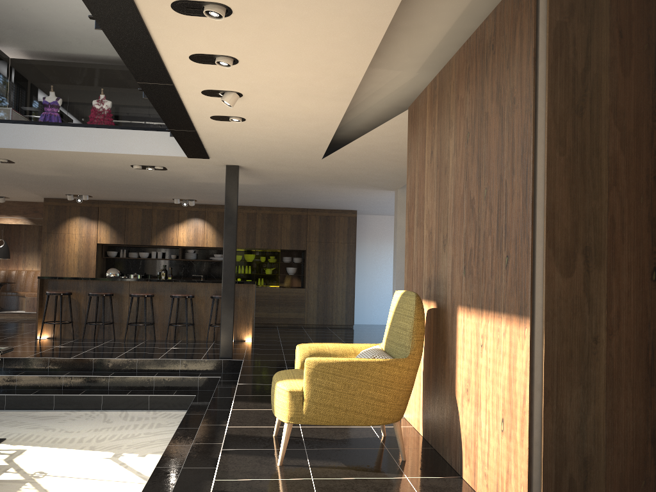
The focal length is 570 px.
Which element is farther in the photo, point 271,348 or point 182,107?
point 271,348

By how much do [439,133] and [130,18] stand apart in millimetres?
2162

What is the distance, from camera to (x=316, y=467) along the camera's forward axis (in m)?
3.52

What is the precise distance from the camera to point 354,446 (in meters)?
3.98

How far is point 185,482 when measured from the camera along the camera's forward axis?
3.71 m

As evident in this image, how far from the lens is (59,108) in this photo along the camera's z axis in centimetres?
2816

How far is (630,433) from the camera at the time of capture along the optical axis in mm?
2630

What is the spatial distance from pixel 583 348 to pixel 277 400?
1.91m

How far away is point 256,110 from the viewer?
5249 millimetres

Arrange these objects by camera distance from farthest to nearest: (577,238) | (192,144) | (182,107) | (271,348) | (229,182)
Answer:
1. (271,348)
2. (229,182)
3. (192,144)
4. (182,107)
5. (577,238)

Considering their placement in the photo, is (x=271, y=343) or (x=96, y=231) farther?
(x=96, y=231)

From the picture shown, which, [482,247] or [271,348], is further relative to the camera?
[271,348]

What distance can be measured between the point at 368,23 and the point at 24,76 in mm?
31407

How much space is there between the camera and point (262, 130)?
597cm

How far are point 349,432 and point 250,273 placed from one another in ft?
30.0

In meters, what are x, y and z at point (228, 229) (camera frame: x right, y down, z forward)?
(-1.39, -0.34, 7.93)

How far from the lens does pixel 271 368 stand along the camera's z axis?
7162mm

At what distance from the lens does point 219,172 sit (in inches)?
339

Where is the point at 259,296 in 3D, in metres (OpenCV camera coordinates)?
(-1.55, 0.97, 12.78)

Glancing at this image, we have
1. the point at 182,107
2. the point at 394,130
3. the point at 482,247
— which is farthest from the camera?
the point at 394,130

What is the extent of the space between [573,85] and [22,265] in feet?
48.1

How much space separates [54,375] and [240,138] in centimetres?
390

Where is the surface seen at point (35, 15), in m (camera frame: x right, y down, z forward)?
(-14.07, -11.48, 27.33)
